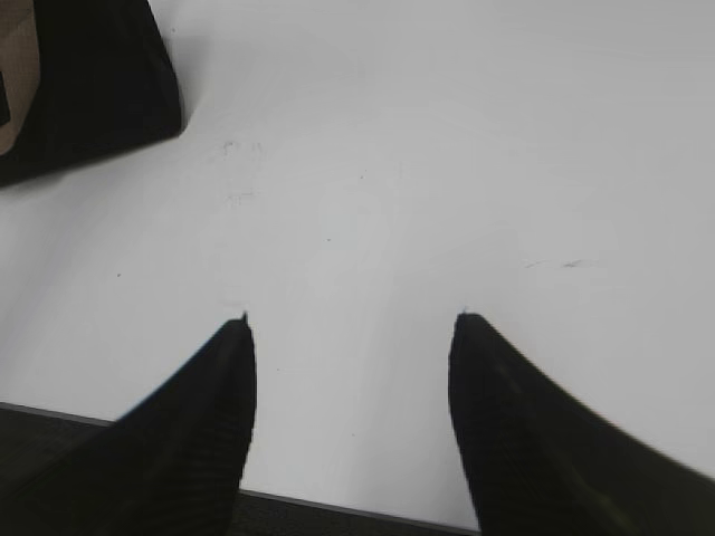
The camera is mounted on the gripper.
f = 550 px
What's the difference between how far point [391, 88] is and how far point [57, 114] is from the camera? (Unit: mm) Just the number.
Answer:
85
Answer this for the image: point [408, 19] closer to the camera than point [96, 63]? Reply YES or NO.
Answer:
NO
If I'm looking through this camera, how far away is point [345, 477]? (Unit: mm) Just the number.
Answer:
313
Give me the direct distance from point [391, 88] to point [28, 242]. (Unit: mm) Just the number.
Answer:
323
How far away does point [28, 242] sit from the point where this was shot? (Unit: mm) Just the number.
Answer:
414
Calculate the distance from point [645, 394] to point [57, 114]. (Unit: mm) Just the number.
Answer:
451
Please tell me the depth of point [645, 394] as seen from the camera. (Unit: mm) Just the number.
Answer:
335
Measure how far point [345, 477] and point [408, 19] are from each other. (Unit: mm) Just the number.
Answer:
443
